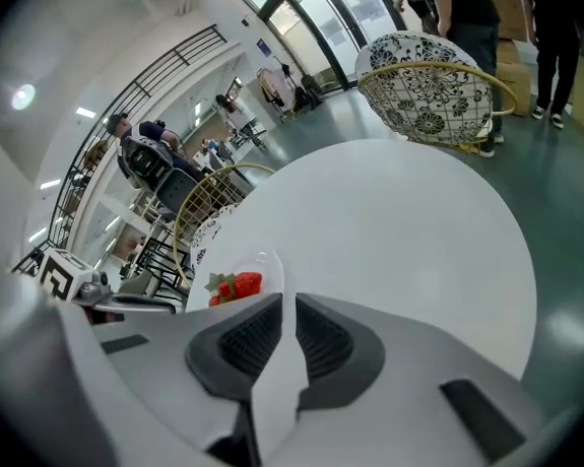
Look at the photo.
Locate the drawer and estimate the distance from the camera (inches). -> This photo doesn't show any drawer.
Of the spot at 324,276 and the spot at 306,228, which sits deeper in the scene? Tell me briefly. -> The spot at 306,228, it's more distant.
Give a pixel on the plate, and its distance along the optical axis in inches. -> 271,263, 8 inches
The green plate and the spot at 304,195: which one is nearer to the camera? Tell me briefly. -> This photo doesn't show any green plate.
